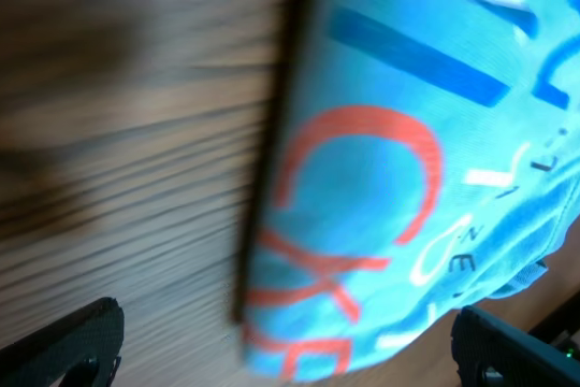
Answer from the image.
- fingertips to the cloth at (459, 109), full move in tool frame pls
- right by 5.1 cm, up by 4.9 cm, forward by 3.4 cm
